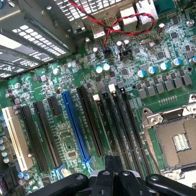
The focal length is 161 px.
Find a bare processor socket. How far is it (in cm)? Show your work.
Position in the image: (179, 141)
Opposite edges: (174, 119), (189, 166)
Size in the image = √((189 − 174)² + (166 − 119)²) = 49 px
Real size ≈ 5.8 cm
Distance from the camera = focal length × real size ÷ size in the image = 161 × 5.8 ÷ 49 = 19.1 cm
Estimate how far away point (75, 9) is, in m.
0.150
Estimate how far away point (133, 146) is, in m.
0.196
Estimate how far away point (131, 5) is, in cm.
16.4
